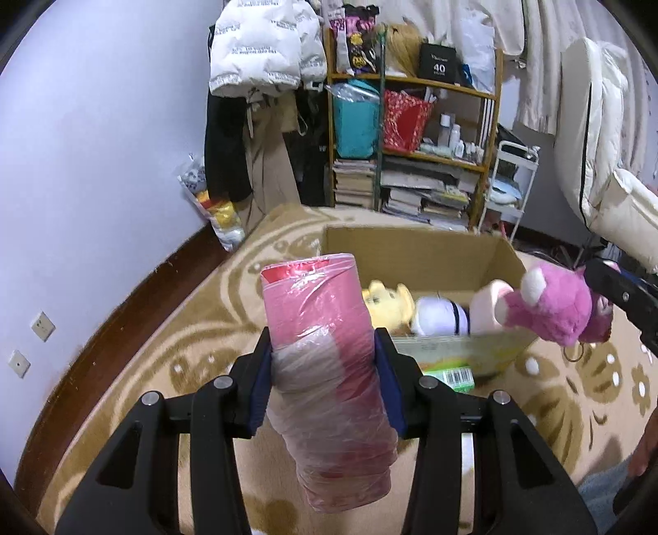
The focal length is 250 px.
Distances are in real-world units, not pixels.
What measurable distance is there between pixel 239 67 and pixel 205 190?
22.06 inches

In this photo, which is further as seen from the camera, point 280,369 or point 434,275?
point 434,275

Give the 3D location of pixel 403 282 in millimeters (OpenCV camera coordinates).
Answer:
(107, 19, 340)

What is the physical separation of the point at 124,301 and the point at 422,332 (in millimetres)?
1134

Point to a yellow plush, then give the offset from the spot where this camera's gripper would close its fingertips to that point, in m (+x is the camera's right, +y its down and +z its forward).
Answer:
(389, 304), offset (0.073, 0.006, 0.151)

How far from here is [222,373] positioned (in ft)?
0.91

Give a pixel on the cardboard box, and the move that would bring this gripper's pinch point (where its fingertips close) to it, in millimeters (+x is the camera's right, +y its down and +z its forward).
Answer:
[415, 255], offset (114, -51, 176)

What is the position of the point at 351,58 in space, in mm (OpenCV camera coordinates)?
(100, -810, 726)

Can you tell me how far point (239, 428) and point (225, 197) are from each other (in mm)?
1068

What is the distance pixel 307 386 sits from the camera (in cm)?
9.8

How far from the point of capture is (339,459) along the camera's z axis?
95 mm

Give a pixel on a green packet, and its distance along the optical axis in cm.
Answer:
(450, 375), 21.4 cm

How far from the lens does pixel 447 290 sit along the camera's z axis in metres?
0.35

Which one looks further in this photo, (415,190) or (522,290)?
(415,190)

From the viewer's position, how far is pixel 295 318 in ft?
0.34

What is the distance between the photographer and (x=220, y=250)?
4.097ft

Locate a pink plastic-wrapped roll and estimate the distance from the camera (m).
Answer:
(326,366), 0.099 m

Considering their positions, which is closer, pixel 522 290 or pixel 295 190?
pixel 522 290

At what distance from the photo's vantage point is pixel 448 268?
0.32 meters

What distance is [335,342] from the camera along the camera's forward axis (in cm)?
10.2

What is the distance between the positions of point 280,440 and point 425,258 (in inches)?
10.82
